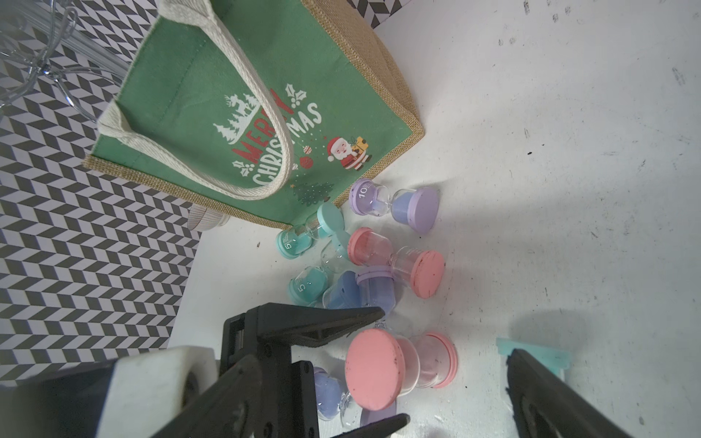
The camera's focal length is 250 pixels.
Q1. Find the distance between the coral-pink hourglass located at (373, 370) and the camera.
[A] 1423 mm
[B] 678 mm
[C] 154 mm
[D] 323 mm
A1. [C]

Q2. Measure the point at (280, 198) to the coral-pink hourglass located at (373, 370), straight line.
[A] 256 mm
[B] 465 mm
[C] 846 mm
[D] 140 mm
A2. [A]

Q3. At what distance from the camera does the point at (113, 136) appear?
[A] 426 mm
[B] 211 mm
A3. [B]

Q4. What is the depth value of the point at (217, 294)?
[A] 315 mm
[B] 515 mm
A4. [B]

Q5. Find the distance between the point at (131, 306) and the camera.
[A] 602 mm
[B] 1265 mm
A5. [A]

